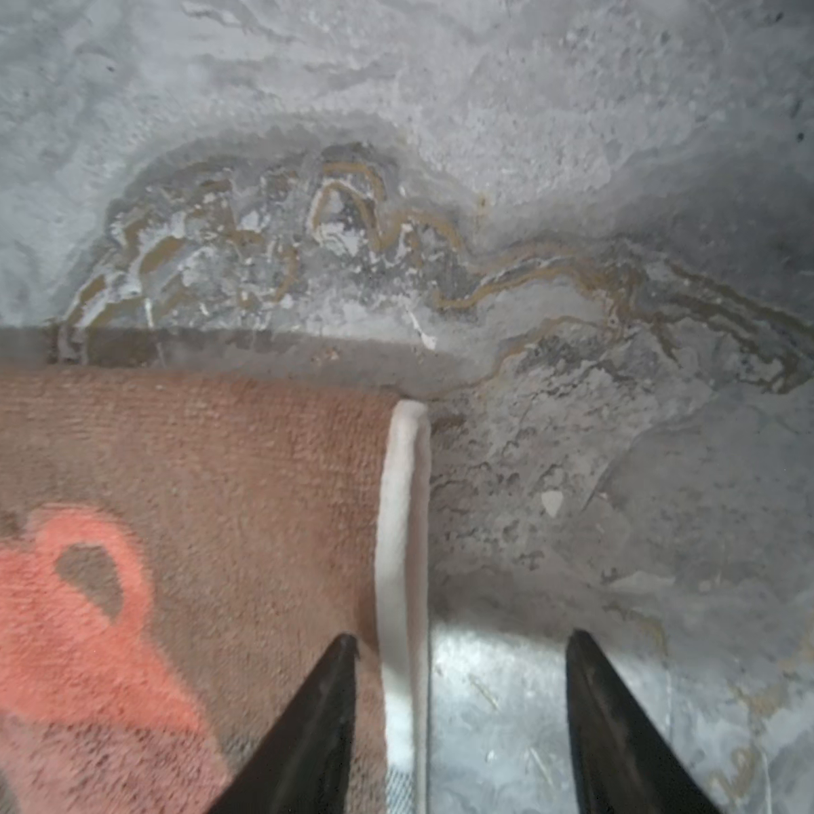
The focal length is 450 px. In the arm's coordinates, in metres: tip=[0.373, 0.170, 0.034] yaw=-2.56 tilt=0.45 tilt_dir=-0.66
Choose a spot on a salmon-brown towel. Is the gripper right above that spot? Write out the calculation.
Salmon-brown towel: at (119, 544)
Spot straight below the gripper: (470, 612)
Error right in the picture ≈ -0.088 m
Error up in the picture ≈ 0.015 m
Picture right, in the arm's axes = (cos(yaw), sin(yaw)) = (cos(-2.56), sin(-2.56)) = (-0.836, -0.549)
Picture up, in the arm's axes = (-sin(yaw), cos(yaw)) = (0.549, -0.836)
Move = error right · picture right + error up · picture up = -0.088 · (-0.836, -0.549) + 0.015 · (0.549, -0.836) = (0.082, 0.036) m
Target = tip + move = (0.373, 0.170) + (0.082, 0.036) = (0.455, 0.206) m
Length of the move = √(0.082² + 0.036²) = 0.090 m
Lined up (within 0.02 m)? 0.090 ≥ 0.02, so no
